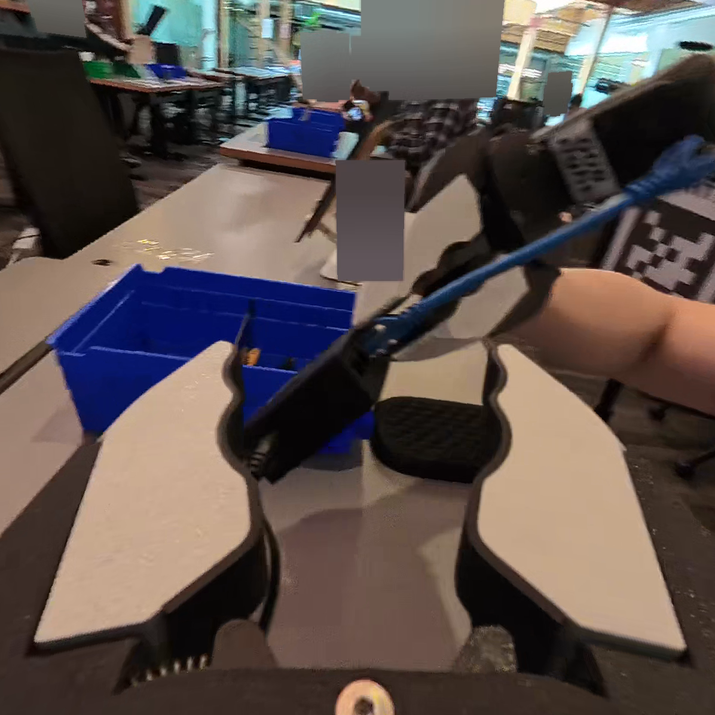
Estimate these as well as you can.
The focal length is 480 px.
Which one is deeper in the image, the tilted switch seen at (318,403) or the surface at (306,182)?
Out of the surface at (306,182) and the tilted switch seen at (318,403), the one further from the camera is the surface at (306,182).

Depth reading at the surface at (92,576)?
The surface at (92,576) has a depth from the camera of 6.6 centimeters.

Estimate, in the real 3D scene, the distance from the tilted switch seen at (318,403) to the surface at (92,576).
The straight-line distance between the tilted switch seen at (318,403) and the surface at (92,576) is 10.7 centimeters.

